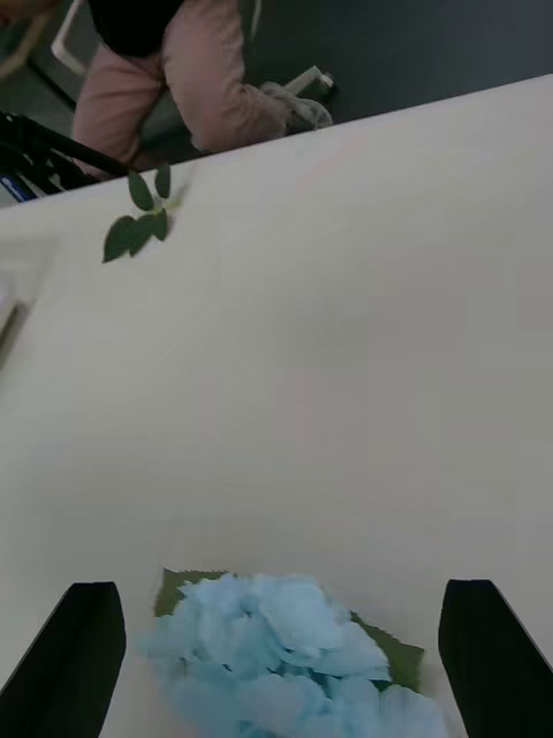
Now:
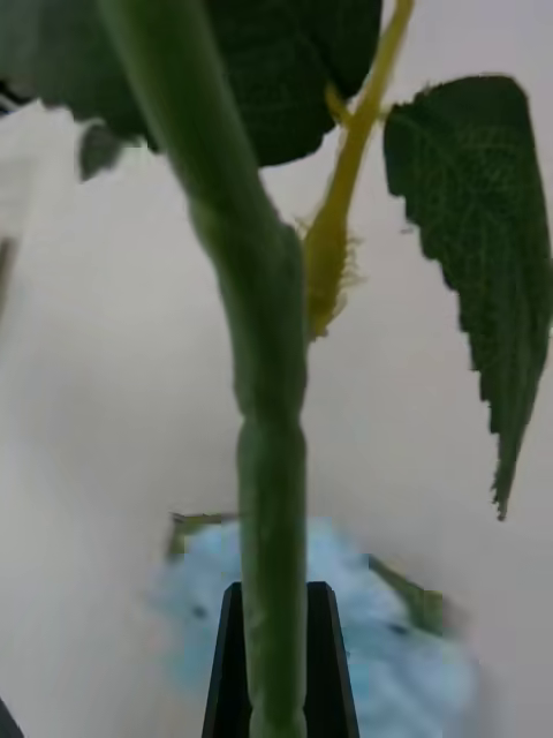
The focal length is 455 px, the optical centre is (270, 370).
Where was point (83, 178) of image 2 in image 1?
[104, 259]
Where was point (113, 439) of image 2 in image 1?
[105, 499]
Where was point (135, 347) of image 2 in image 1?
[139, 412]
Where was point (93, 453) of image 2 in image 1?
[81, 512]
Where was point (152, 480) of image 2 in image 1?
[142, 540]
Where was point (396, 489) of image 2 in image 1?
[381, 552]
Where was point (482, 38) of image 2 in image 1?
[457, 199]
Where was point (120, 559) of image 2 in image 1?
hidden
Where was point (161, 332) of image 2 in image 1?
[167, 401]
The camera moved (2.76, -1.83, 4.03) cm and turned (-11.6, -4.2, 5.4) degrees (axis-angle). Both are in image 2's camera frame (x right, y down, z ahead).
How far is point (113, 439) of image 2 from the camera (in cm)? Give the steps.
In image 1: (105, 499)
Lens distortion: small
Without the rotation = (105, 499) rotated by (11.6, 4.2, -5.4) degrees = (155, 414)
Parallax in x = 155 − 113 = 42 px
Pixels from centre = 155 − 270 = -115 px
Depth = (focal length × move right − pixels from centre × move ahead) ÷ parallax = (455 × 2.76 − (-115) × 4.03) ÷ 42 = (1255.8 − (-463.45)) ÷ 42 = 1719.25 ÷ 42 = 40.9 cm
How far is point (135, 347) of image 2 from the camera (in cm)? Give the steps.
In image 1: (139, 412)
Lens distortion: small
Without the rotation = (139, 412) rotated by (11.6, 4.2, -5.4) degrees = (175, 330)
Parallax in x = 175 − 135 = 40 px
Pixels from centre = 175 − 270 = -95 px
Depth = (focal length × move right − pixels from centre × move ahead) ÷ parallax = (455 × 2.76 − (-95) × 4.03) ÷ 40 = (1255.8 − (-382.85)) ÷ 40 = 1638.65 ÷ 40 = 41.0 cm
